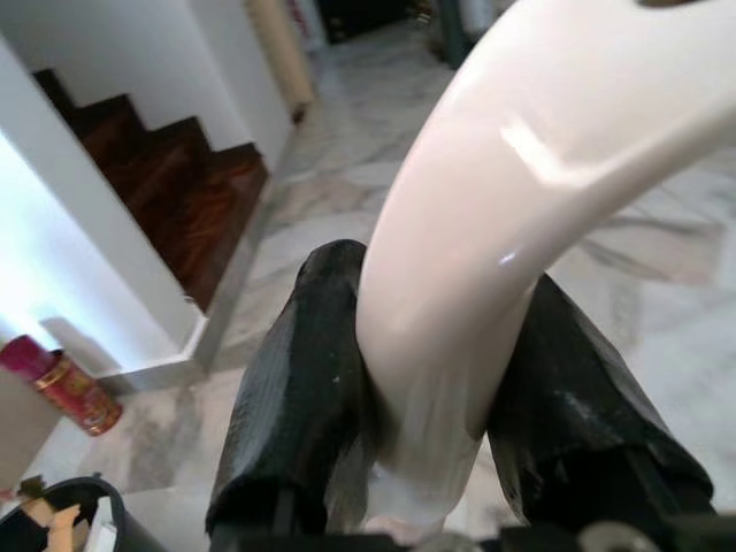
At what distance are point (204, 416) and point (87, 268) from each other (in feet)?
1.429

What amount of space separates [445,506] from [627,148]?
71 millimetres

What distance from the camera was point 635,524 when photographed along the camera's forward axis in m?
0.070

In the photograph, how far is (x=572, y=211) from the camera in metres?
0.069

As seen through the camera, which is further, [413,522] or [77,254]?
[77,254]

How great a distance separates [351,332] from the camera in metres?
0.065

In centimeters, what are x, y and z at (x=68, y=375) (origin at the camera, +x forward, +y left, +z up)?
(111.0, 71.8, -25.3)

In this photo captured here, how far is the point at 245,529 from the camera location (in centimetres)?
6.8

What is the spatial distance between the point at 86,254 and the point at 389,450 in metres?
1.105

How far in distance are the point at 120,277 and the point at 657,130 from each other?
3.737ft

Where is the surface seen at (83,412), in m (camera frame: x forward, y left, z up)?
(1.151, 0.707, -0.354)

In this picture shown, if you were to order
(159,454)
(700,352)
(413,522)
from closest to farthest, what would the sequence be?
(413,522) → (700,352) → (159,454)

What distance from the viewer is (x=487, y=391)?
66 mm

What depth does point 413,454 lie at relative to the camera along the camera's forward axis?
7.3 centimetres

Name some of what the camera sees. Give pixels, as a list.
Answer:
- dustpan (541, 174)

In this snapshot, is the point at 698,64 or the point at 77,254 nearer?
the point at 698,64

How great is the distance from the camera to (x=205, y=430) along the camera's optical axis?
1097 millimetres

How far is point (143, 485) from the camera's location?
1027 mm
